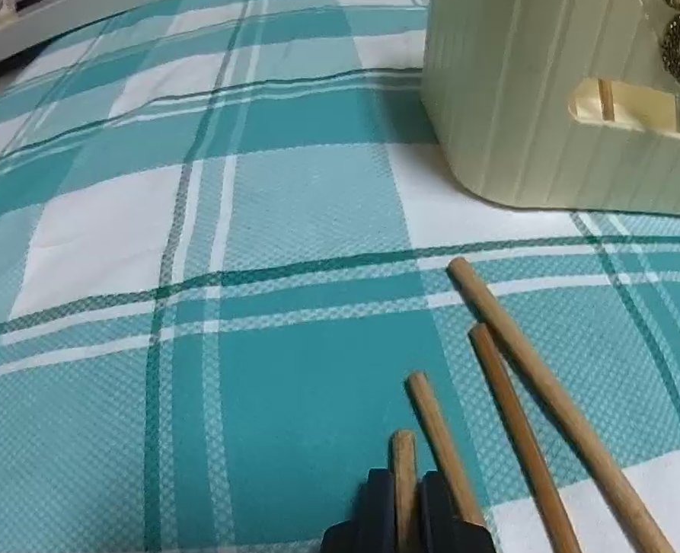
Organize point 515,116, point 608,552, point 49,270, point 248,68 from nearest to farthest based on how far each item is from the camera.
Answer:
point 608,552 < point 515,116 < point 49,270 < point 248,68

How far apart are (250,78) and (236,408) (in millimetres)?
235

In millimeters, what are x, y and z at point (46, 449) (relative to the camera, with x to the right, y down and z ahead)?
(-100, 51, 127)

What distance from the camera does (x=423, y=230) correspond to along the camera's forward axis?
182mm

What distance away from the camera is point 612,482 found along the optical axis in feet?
0.35

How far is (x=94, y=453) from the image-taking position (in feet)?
0.41

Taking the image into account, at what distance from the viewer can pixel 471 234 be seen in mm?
181

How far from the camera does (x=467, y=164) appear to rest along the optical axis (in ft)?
0.63

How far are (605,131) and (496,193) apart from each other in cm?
5.4

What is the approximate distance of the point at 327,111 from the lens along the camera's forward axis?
251mm

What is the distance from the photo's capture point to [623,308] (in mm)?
153

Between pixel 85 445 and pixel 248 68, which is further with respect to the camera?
pixel 248 68

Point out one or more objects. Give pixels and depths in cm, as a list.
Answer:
- table (177,288): 16.8 cm
- wooden chopstick (406,463): 11.8 cm
- cream utensil holder (589,84): 14.8 cm

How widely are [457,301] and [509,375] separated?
33 mm

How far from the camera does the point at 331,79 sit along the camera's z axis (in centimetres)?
28.2

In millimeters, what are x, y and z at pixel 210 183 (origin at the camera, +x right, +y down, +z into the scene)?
(-60, -44, 210)

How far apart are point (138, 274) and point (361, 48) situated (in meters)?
0.24

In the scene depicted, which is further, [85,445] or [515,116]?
[515,116]
